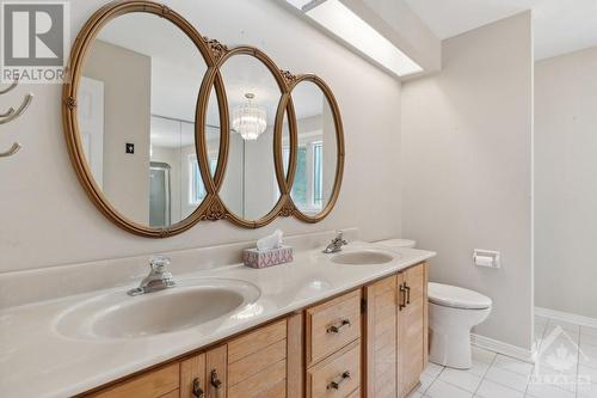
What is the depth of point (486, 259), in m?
2.201
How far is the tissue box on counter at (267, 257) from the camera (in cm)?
138.5
